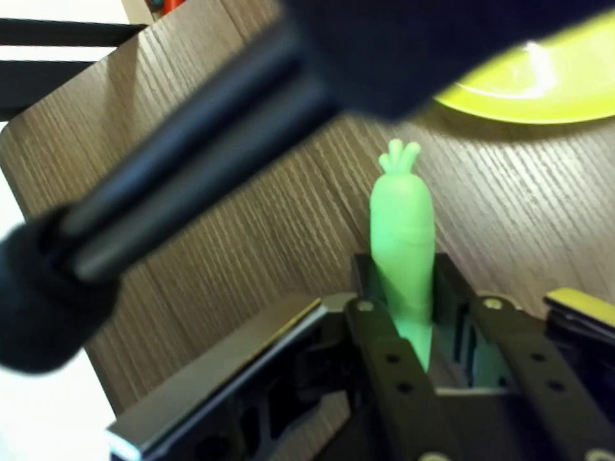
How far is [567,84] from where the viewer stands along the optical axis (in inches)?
7.59

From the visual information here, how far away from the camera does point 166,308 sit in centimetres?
23.4

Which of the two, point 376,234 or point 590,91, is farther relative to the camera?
point 590,91

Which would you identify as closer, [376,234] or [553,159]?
[376,234]

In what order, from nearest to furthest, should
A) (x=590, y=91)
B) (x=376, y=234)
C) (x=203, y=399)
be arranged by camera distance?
(x=203, y=399), (x=376, y=234), (x=590, y=91)

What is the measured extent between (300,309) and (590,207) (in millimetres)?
141

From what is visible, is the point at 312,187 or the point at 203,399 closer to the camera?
the point at 203,399

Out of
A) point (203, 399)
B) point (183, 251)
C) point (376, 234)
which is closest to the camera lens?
point (203, 399)

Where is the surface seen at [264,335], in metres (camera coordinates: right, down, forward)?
(-0.010, 0.025, 0.113)

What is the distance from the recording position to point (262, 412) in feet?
0.348

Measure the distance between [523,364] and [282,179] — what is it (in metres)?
0.151

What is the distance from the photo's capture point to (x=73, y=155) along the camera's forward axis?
0.819ft

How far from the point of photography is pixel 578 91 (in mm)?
192

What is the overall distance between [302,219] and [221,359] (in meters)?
0.120

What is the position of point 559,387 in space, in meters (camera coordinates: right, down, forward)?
(0.047, 0.030, 0.086)

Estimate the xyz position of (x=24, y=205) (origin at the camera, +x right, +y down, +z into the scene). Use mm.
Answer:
(-149, -13, 256)

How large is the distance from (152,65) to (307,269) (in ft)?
0.427

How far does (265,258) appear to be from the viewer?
0.223 m

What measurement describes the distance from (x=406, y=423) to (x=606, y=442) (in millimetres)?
31

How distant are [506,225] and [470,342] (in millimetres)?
91

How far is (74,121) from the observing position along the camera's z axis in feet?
0.822

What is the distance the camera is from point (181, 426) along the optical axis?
0.086 meters

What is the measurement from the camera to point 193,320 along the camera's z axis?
0.230 m
